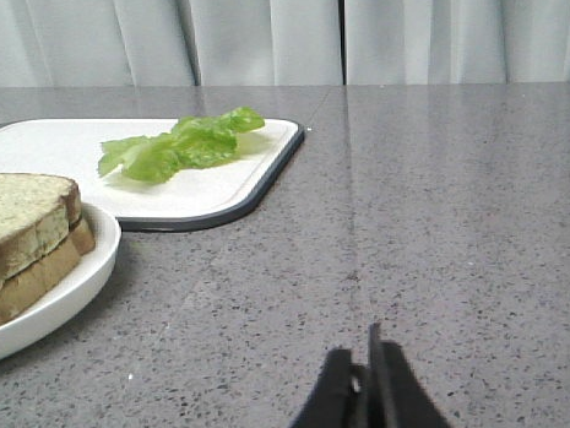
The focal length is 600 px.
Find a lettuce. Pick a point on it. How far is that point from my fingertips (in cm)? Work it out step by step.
Where the fingertips would meet: pixel (369, 393), depth: about 11.7 cm
Lettuce: pixel (180, 147), depth: about 48.6 cm
Forward = object depth - fingertip depth = 48.6 - 11.7 = 36.9 cm
Right of the fingertips: about -14.2 cm
Down from the fingertips: about -9.6 cm
Distance = sqrt(forward^2 + right^2 + down^2) = sqrt(36.9^2 + (-14.2)^2 + (-9.6)^2) = 40.7 cm
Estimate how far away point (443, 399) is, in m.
0.236
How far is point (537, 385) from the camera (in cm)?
24.1
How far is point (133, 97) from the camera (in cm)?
75.5
